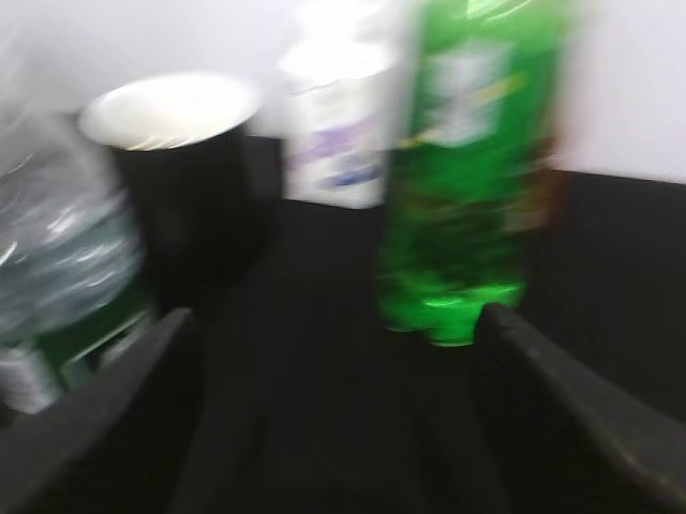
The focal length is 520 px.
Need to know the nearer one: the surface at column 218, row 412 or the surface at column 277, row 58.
surface at column 218, row 412
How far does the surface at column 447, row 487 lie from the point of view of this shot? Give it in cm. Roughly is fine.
22
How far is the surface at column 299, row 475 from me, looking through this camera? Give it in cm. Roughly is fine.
23
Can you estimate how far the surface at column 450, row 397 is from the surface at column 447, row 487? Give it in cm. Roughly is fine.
4
